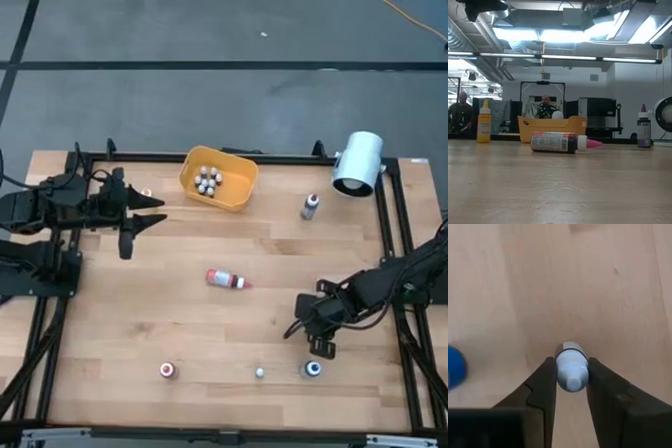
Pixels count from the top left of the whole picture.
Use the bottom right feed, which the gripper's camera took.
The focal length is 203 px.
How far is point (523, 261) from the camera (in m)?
0.137
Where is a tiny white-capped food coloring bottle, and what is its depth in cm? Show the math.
Position in the image: (571, 367)
Endpoints: (557, 367), (588, 366)
Span in the image = √((588 − 557)² + (367 − 366)²) = 31 px
Physical span ≈ 1.5 cm
Depth = focal length × physical span ÷ span in the image = 203 × 1.5 ÷ 31 = 9.8 cm
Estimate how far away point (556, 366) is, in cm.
9.2
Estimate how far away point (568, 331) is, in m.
0.135
